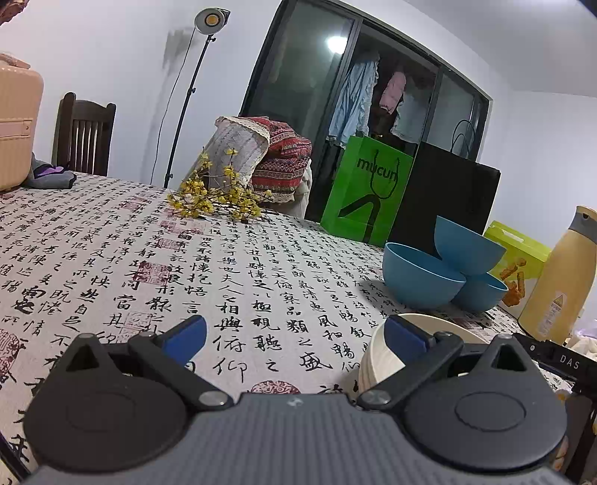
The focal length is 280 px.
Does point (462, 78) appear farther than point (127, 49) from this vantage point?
Yes

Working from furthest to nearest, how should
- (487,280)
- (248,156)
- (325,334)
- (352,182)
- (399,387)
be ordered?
1. (248,156)
2. (352,182)
3. (487,280)
4. (325,334)
5. (399,387)

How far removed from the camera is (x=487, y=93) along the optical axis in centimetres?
211.9

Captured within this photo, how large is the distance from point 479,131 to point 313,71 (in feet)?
6.234

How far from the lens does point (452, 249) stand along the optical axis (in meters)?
0.416

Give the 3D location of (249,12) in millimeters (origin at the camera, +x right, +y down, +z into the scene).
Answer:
(-342, -1722, 1470)

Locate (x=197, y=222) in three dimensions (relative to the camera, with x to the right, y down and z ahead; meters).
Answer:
(-0.184, -0.049, 0.499)

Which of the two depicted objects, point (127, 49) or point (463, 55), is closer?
point (127, 49)

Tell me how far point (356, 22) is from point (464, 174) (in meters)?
2.018

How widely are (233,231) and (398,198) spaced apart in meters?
0.464

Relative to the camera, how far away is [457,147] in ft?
7.932

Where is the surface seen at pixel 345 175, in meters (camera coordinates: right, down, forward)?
(0.129, -0.191, 0.703)

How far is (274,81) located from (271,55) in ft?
0.714

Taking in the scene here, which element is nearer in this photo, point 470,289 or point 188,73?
point 470,289

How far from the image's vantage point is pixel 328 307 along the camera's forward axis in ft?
1.101

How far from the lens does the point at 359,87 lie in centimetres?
246.9

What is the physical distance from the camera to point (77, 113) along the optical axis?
0.638 meters

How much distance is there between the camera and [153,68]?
4.272ft

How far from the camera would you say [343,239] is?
0.716 meters

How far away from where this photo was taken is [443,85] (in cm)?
212.5

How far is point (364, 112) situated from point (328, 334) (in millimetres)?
2785

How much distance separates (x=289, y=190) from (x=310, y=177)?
0.187 m

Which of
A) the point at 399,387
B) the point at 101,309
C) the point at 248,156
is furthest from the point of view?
the point at 248,156
